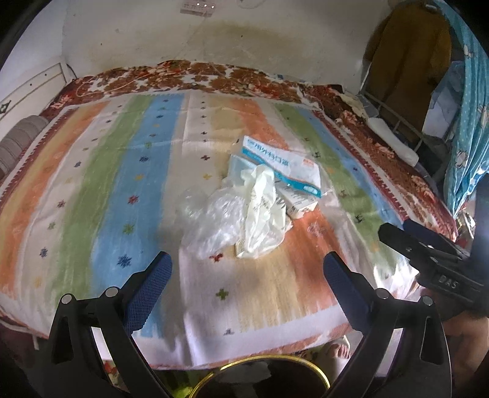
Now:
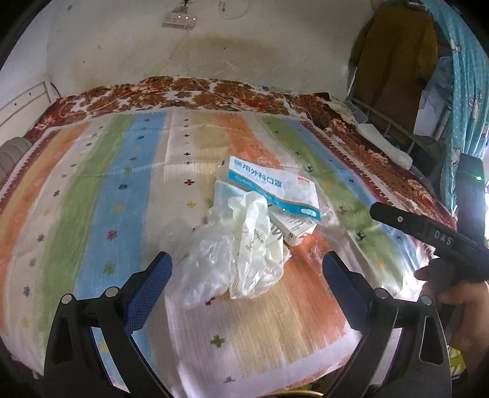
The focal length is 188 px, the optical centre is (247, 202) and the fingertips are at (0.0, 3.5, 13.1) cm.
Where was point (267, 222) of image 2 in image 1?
[273, 192]
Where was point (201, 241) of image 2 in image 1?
[217, 199]
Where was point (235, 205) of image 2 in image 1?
[247, 176]
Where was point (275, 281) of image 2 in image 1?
[276, 245]
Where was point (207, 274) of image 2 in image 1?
[220, 226]
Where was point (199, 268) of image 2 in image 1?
[214, 220]
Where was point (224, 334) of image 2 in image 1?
[229, 288]
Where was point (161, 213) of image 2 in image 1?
[179, 183]
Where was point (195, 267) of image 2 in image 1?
[211, 219]
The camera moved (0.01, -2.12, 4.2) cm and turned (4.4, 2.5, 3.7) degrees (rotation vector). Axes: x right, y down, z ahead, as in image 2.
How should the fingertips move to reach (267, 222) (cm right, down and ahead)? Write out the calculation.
Match in image 1: (273, 192)
Lens distortion: small
With the camera's turn undone = (273, 192) rotated by (-4.4, -2.5, -3.7) degrees = (264, 205)
Shift in y = 205 - 222 = -17 px
Pixels from centre = 205 - 202 = 3 px
Depth = (focal length * move down - pixels from centre * move ahead) / shift = (188 * (-2.12) - 3 * 4.2) / (-17) = (-398.56 - 12.6) / (-17) = -411.16 / (-17) = 24.2 cm
Right of the camera = (x - centre x) * depth / focal length = (267 - 247) * 24.2 / 188 = 2.6 cm
Down from the camera = (y - centre y) * depth / focal length = (222 - 202) * 24.2 / 188 = 2.6 cm
From the fingertips = (right, down, depth) - fingertips = (2.6, 2.6, 24.2) - (0.0, 3.5, 13.1) = (2.6, -0.9, 11.1) cm
If I closed now, would that point be between the fingertips? no
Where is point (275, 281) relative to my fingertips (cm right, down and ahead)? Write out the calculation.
Match in image 1: (276, 245)
Lens distortion: too large to triangulate
Depth ~ 22.9 cm
Right of the camera ~ 3.7 cm
Down from the camera ~ 10.3 cm
From the fingertips = (right, down, depth) - fingertips = (3.7, 10.3, 22.9) - (0.0, 3.5, 13.1) = (3.7, 6.8, 9.8) cm
If I closed now, would that point be between the fingertips? no
